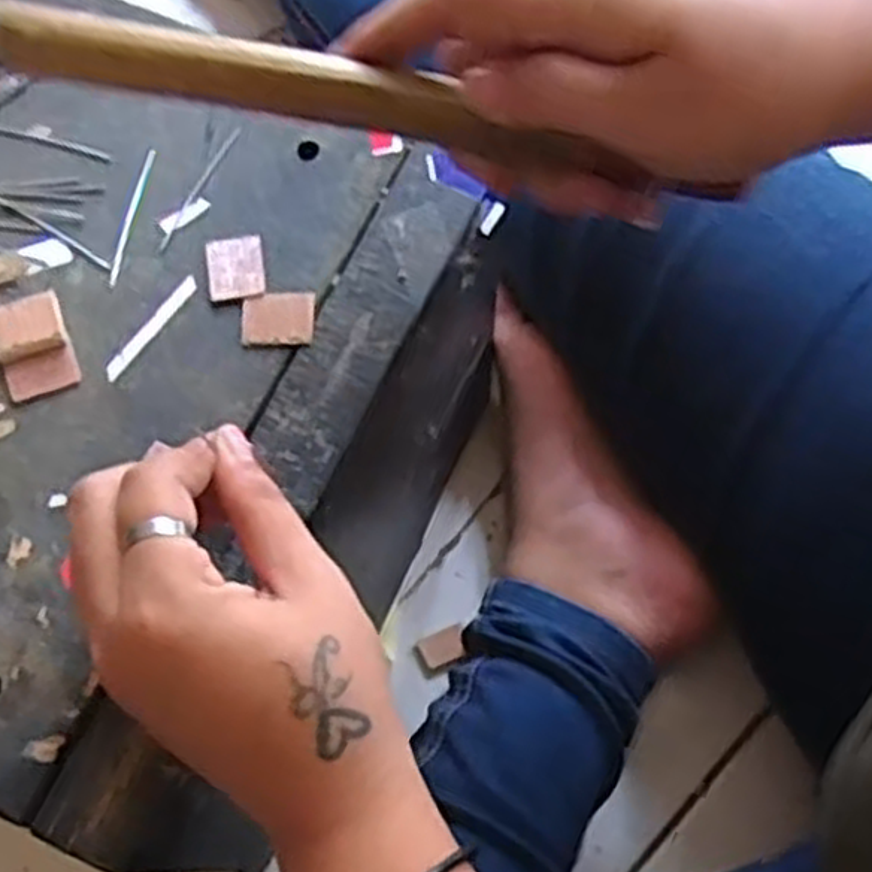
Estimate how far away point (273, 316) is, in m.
0.352
